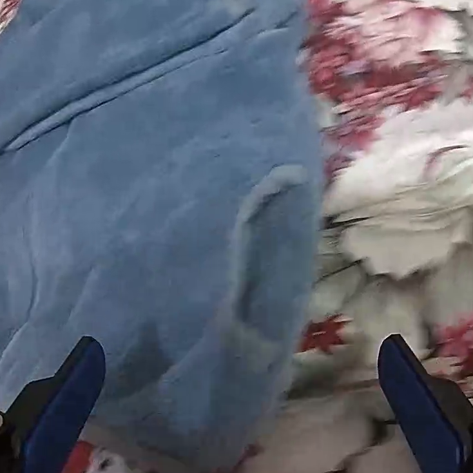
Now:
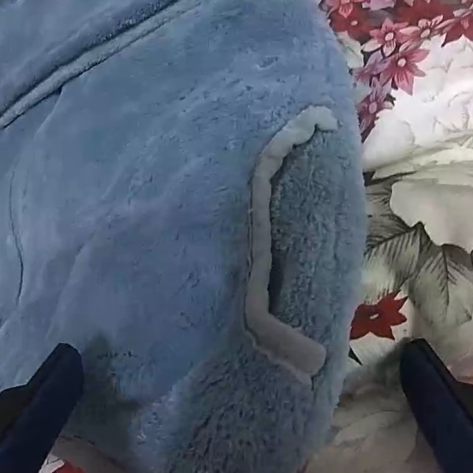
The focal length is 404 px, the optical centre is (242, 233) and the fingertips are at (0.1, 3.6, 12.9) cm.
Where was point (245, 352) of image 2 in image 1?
[222, 349]
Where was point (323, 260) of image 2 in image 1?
[284, 286]
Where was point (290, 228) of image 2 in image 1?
[262, 260]
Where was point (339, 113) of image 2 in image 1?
[307, 170]
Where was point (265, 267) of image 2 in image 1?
[241, 288]
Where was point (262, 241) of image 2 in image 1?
[240, 269]
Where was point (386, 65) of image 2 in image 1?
[351, 128]
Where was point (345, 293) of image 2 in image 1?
[299, 312]
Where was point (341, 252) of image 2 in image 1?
[298, 281]
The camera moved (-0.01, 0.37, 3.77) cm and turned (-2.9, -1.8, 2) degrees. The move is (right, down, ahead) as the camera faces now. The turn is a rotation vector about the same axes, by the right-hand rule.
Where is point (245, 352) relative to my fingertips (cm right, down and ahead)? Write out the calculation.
Match in image 1: (222, 349)
Lens distortion: too large to triangulate
Estimated depth ≈ 10.9 cm
Right of the camera = (x - centre x) * depth / focal length = (245 - 242) * 10.9 / 404 = 0.1 cm
Down from the camera = (y - centre y) * depth / focal length = (352 - 233) * 10.9 / 404 = 3.2 cm
From the fingertips = (right, down, depth) - fingertips = (0.1, 3.2, 10.9) - (0.1, 3.6, 12.9) = (0.0, -0.4, -2.0) cm
Would closing now pinch that exact spot? yes
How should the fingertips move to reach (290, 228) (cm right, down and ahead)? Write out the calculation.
Match in image 1: (262, 260)
Lens distortion: too large to triangulate
Estimated depth ≈ 11.7 cm
Right of the camera = (x - centre x) * depth / focal length = (290 - 242) * 11.7 / 404 = 1.4 cm
Down from the camera = (y - centre y) * depth / focal length = (228 - 233) * 11.7 / 404 = -0.1 cm
From the fingertips = (right, down, depth) - fingertips = (1.4, -0.1, 11.7) - (0.1, 3.6, 12.9) = (1.3, -3.7, -1.2) cm
Would closing now pinch that exact spot? no
